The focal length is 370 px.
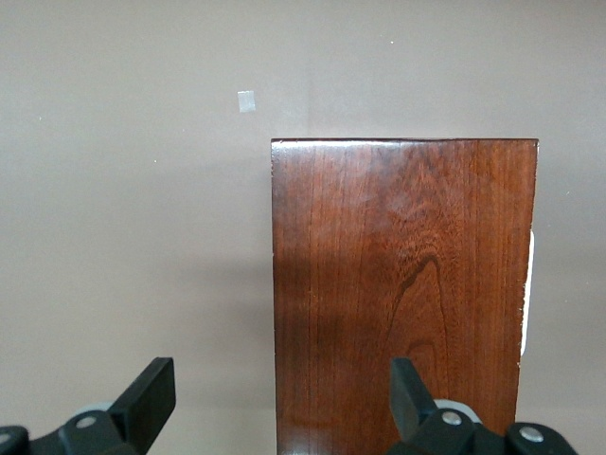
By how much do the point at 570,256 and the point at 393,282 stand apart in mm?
390

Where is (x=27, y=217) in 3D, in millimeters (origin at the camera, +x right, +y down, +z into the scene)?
(-440, -22, 575)

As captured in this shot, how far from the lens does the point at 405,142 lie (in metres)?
0.350

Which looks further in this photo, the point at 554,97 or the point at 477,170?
the point at 554,97

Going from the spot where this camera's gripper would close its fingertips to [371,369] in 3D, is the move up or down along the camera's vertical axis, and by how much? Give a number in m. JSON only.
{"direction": "down", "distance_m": 0.081}

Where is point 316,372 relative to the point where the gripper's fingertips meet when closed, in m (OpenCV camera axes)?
(0.022, 0.084, 0.217)

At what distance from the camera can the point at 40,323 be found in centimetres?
60.1

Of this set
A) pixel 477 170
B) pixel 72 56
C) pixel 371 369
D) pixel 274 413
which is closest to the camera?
pixel 477 170

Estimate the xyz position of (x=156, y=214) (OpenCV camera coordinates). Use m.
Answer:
(-0.233, -0.027, 0.572)

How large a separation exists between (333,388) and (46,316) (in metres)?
0.504

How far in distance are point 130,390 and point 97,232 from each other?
0.530 m

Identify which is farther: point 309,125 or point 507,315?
point 309,125

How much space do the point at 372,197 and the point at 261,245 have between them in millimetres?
265

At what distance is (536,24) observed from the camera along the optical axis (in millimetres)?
526

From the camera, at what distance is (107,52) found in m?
0.537

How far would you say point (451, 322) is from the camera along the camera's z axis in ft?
1.221

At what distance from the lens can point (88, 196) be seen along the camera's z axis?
1.868 feet

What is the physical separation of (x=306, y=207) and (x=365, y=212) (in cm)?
5.7

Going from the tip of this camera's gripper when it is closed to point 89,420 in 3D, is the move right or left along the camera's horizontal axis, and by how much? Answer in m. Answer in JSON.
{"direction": "left", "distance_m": 0.053}

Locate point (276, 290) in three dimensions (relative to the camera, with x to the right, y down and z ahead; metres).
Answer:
(-0.030, 0.059, 0.370)

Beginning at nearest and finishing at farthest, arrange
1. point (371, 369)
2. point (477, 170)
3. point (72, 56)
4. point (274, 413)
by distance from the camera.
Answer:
point (477, 170), point (371, 369), point (72, 56), point (274, 413)

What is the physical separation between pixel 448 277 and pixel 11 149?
64.9 cm

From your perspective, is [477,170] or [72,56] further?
[72,56]

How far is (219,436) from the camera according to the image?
2.054ft

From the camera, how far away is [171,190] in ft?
1.859

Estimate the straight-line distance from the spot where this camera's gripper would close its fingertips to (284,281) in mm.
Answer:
204

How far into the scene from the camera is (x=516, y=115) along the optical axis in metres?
0.545
